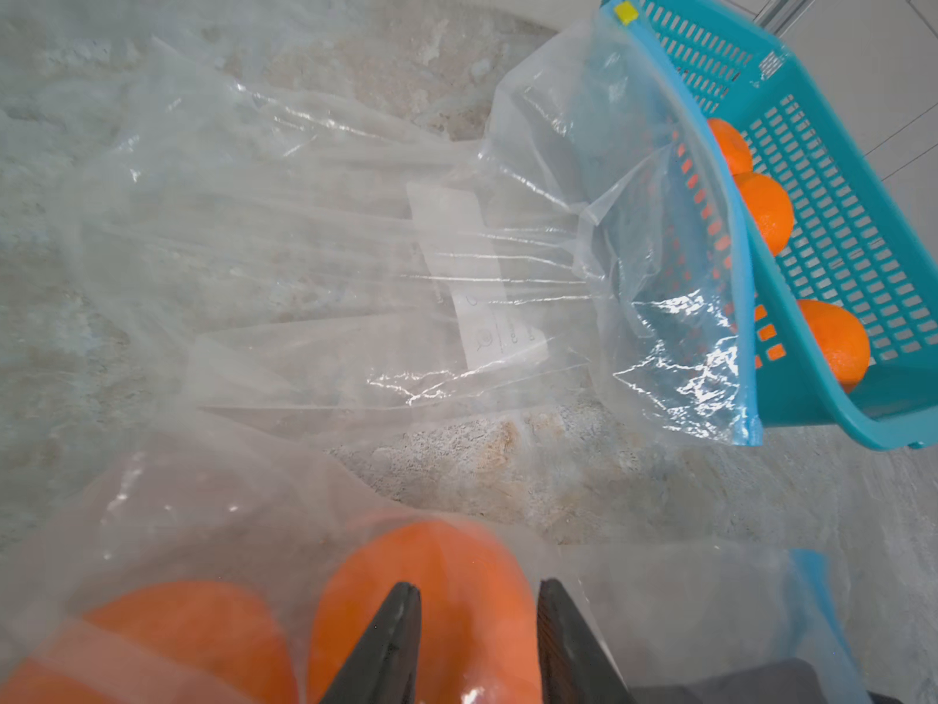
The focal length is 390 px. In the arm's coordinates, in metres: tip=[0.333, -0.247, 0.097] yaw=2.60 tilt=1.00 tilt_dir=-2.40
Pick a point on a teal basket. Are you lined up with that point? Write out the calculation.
Teal basket: pixel (931, 355)
Going straight down, the gripper lands at: (402, 581)
Offset right in the picture ≈ 0.381 m
Offset up in the picture ≈ 0.142 m
Picture right, in the arm's axes = (cos(yaw), sin(yaw)) = (cos(2.60), sin(2.60)) = (-0.857, 0.516)
Picture up, in the arm's axes = (-sin(yaw), cos(yaw)) = (-0.516, -0.857)
Move = offset right × picture right + offset up × picture up = 0.381 × (-0.857, 0.516) + 0.142 × (-0.516, -0.857) = (-0.400, 0.075) m
Target = tip + move = (0.333, -0.247) + (-0.400, 0.075) = (-0.067, -0.172) m
Length of the move = √((-0.400)² + 0.075²) = 0.407 m
Lined up (within 0.02 m)? 0.407 ≥ 0.02, so no
